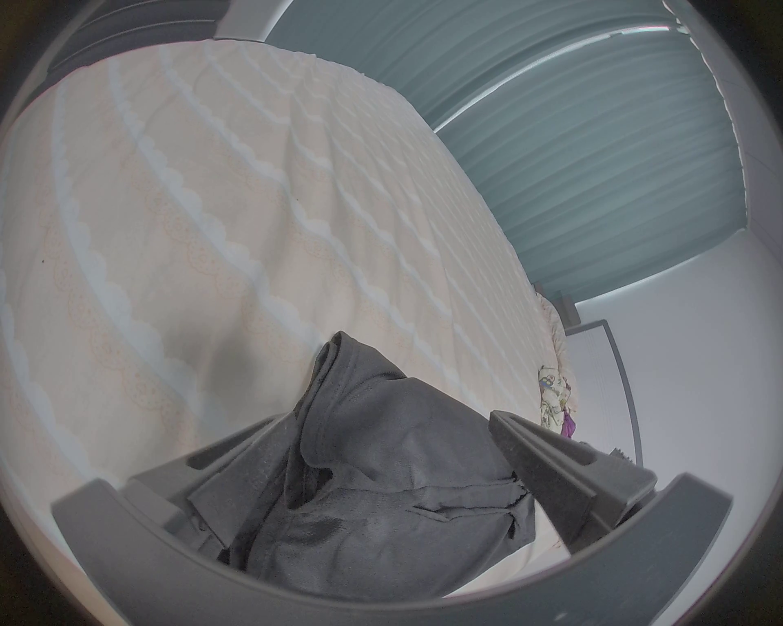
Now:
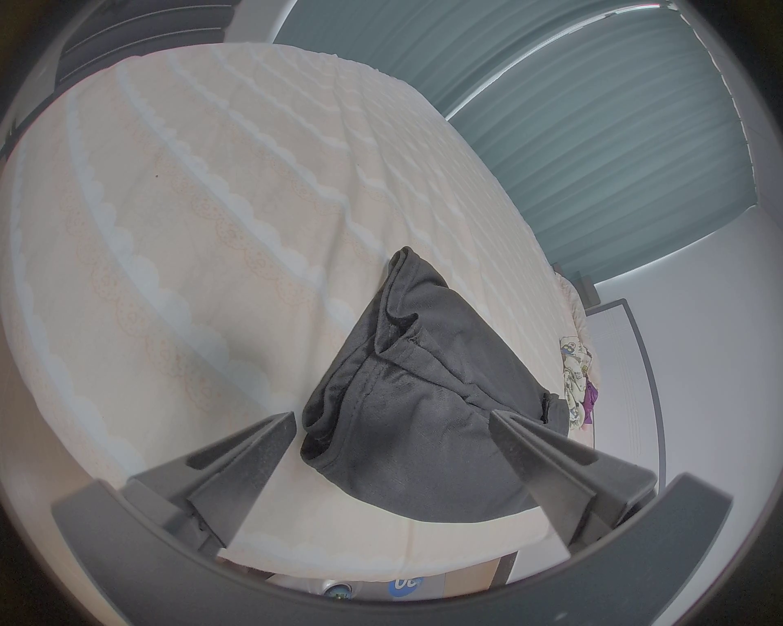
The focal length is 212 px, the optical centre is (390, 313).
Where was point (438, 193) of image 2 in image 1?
[409, 226]
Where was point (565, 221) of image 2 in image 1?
[550, 241]
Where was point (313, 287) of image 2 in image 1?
[206, 416]
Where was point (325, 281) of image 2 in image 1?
[222, 404]
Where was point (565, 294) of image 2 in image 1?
[546, 316]
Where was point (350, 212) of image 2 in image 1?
[266, 284]
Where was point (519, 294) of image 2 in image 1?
[498, 336]
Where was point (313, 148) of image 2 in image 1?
[233, 184]
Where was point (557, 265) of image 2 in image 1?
[538, 284]
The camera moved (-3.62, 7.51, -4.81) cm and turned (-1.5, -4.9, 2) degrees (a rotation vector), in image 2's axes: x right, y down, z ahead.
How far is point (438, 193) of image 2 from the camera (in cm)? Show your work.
In image 1: (409, 226)
Lens distortion: too large to triangulate
Estimated depth ≈ 34.1 cm
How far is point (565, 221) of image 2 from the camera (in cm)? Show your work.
In image 1: (550, 241)
Lens distortion: too large to triangulate
Estimated depth ≈ 126.6 cm
